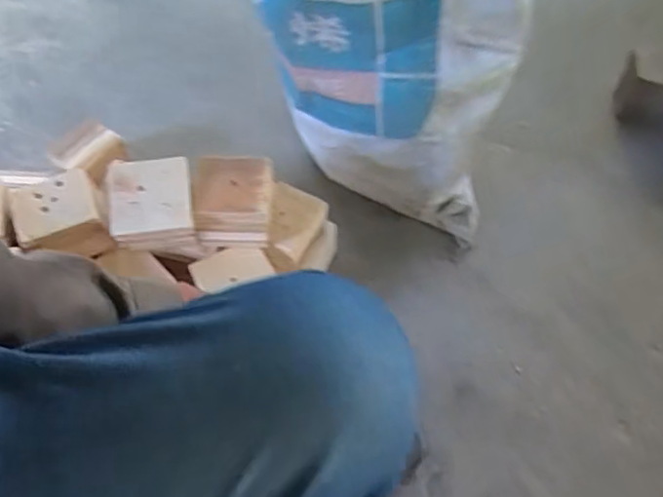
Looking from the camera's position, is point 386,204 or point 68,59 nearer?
point 386,204

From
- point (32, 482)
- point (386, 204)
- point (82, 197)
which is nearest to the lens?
point (32, 482)

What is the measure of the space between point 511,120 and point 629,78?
25.9cm

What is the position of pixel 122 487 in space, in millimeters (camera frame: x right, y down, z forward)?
(-107, 122, 302)

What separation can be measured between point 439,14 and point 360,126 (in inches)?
7.55

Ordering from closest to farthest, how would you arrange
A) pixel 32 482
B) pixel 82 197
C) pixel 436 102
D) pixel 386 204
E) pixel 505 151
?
1. pixel 32 482
2. pixel 82 197
3. pixel 436 102
4. pixel 386 204
5. pixel 505 151

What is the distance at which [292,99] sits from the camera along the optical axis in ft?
3.013

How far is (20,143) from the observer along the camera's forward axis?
1.080 meters

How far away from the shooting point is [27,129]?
3.565ft

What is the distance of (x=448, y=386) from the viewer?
822 millimetres

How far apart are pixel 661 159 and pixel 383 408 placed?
1074mm

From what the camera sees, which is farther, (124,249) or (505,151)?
(505,151)

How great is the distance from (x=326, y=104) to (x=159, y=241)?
0.318 m

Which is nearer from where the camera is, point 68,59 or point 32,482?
point 32,482

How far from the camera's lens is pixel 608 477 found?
0.793 metres

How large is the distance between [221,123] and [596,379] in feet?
2.598

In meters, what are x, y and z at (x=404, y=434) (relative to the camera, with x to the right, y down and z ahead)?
(0.040, 0.102, 0.324)

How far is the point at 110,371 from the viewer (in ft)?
1.020

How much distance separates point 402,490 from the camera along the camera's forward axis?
753 millimetres

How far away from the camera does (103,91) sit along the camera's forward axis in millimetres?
1194

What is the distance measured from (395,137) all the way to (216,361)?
632mm

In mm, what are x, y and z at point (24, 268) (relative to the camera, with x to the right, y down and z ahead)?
(-233, 15, 450)

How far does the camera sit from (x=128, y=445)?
302 mm
